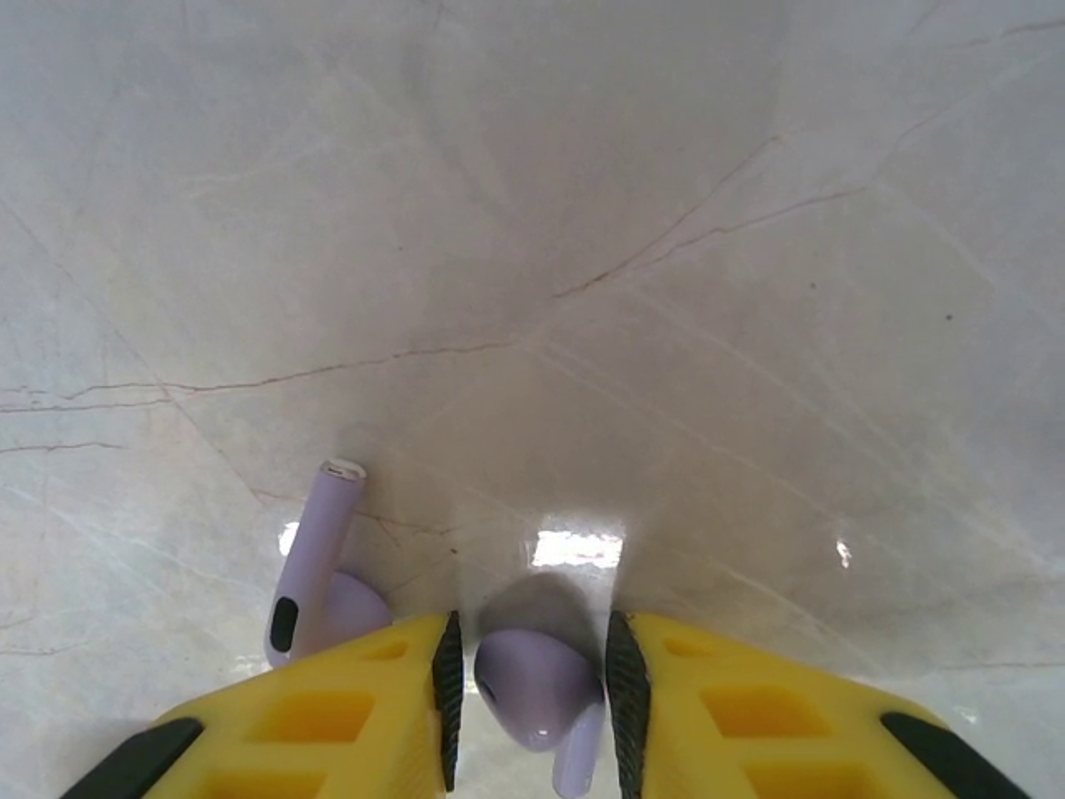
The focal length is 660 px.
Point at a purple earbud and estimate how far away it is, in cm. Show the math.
Position in the image: (538, 683)
Opposite edges: (511, 735), (593, 668)
Size in the image = √((593 − 511)² + (735 − 668)²) = 106 px
True size ≈ 1.4 cm
Distance = focal length × true size ÷ size in the image = 660 × 1.4 ÷ 106 = 8.7 cm
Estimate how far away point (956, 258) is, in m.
0.066
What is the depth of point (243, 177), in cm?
7.1
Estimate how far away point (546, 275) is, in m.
0.072
